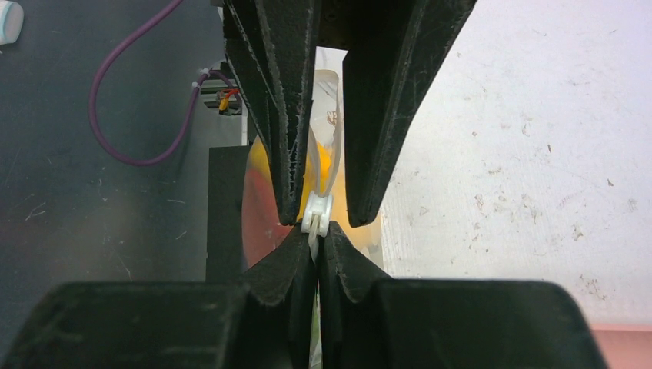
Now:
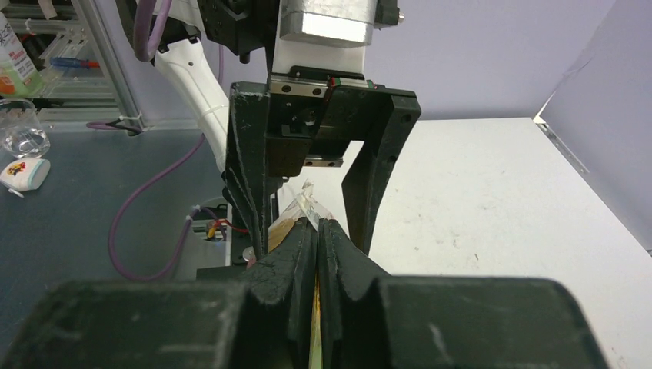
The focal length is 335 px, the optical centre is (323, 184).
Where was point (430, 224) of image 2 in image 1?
[496, 103]
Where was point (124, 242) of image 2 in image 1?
[126, 113]
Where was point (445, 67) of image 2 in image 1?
out of view
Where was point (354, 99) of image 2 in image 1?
moved
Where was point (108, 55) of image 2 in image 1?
out of view
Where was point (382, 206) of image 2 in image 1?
[437, 76]
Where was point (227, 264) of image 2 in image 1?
[244, 143]
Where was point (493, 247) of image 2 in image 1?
[574, 137]
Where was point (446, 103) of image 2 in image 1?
out of view
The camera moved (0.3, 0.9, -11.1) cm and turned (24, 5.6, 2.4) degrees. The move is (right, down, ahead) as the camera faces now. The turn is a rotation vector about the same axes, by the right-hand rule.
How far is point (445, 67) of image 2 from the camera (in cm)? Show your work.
Match in image 1: out of view, so can't triangulate
Estimated depth ≈ 77.1 cm
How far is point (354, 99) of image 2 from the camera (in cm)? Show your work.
Match in image 1: it moved, so can't triangulate
Estimated depth ≈ 21.6 cm
